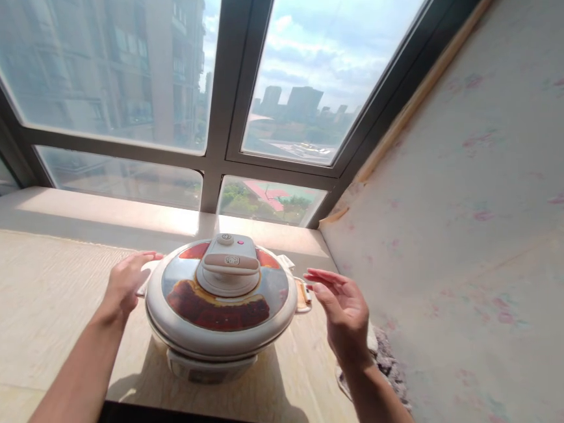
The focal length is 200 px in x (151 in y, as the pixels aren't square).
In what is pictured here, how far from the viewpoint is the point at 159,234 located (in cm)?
64.6

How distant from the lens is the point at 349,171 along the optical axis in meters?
0.821

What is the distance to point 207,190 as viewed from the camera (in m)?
0.821

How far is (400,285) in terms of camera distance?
1.720 ft

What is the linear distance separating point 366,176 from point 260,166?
363mm

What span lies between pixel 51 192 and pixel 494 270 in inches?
55.29

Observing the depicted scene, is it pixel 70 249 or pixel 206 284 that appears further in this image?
pixel 70 249

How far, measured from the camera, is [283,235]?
2.894 feet

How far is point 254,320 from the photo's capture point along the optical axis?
0.929 feet

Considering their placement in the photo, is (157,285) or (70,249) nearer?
(157,285)

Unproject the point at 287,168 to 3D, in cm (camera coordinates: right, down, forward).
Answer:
(1.7, -21.5, 78.8)

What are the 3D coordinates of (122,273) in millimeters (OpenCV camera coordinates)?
(-256, 135, 284)

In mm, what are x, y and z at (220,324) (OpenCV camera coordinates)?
(-83, 203, 263)

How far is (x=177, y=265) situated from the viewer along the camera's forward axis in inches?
12.92

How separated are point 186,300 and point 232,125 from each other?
2.243 ft

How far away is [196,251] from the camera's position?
368mm

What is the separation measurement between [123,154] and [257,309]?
162.5 centimetres

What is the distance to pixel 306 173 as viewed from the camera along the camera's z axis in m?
0.815

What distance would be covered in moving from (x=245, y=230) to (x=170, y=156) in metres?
0.526

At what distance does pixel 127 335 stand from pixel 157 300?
259 mm
